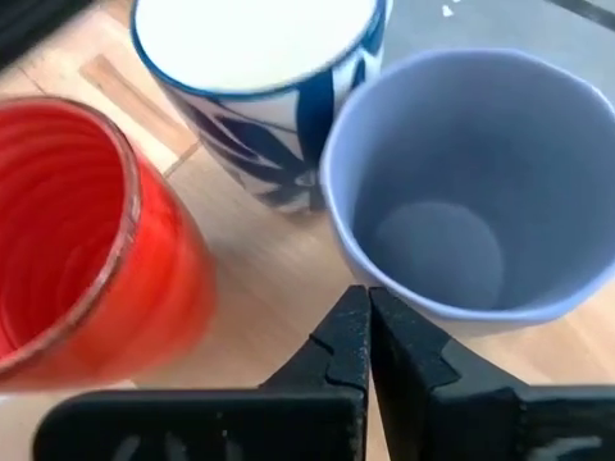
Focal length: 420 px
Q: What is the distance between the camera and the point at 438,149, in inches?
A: 6.3 in.
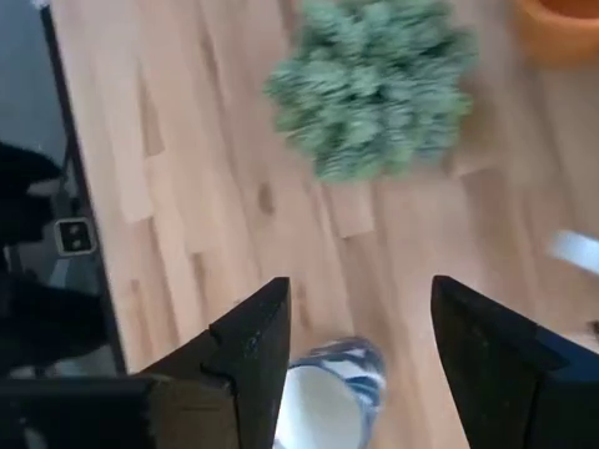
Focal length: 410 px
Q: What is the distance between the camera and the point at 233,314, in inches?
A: 3.2 in.
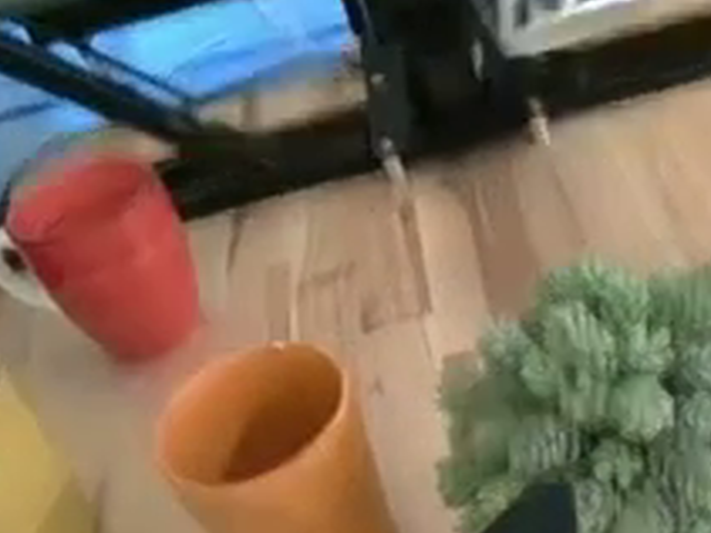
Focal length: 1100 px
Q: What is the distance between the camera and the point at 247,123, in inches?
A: 34.9 in.
